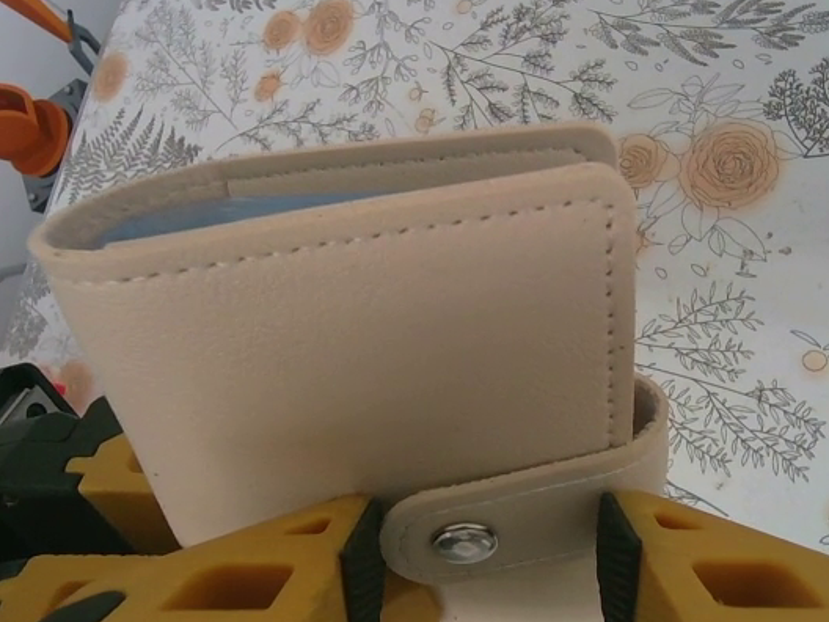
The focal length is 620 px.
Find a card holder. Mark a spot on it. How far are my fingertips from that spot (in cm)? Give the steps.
Where the fingertips would meet: at (492, 524), depth ~ 9.4 cm
Card holder: at (361, 349), depth ~ 7.4 cm
Forward = object depth - fingertip depth = 7.4 - 9.4 = -2.0 cm
Right of the fingertips ~ -1.6 cm
Down from the fingertips ~ -2.8 cm
Total distance = sqrt(forward**2 + right**2 + down**2) = sqrt((-2.0)**2 + (-1.6)**2 + (-2.8)**2) = 3.8 cm
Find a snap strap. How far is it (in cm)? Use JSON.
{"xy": [526, 522], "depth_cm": 8.9}
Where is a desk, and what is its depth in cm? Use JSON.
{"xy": [801, 160], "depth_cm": 25.4}
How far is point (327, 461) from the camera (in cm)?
8.4
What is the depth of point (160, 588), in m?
0.065
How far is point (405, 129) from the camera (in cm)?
34.5
